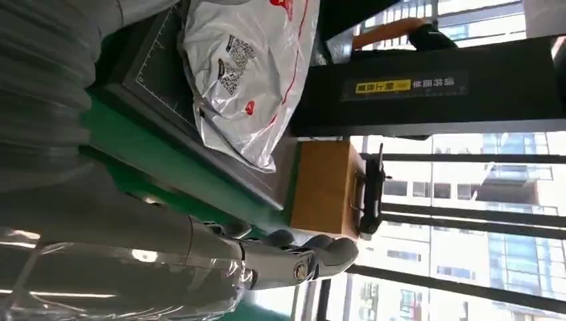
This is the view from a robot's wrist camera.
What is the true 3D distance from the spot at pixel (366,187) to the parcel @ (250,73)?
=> approx. 44.8 centimetres
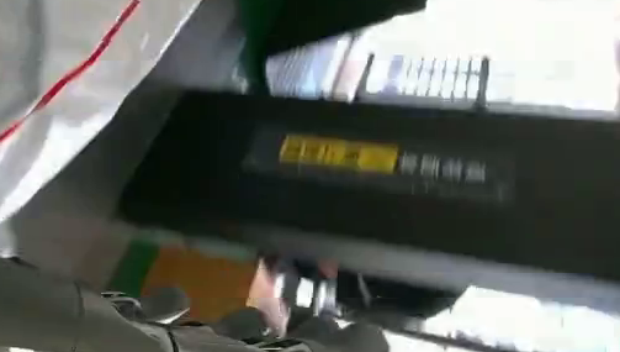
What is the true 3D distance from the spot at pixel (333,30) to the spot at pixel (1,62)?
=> approx. 49.3 centimetres
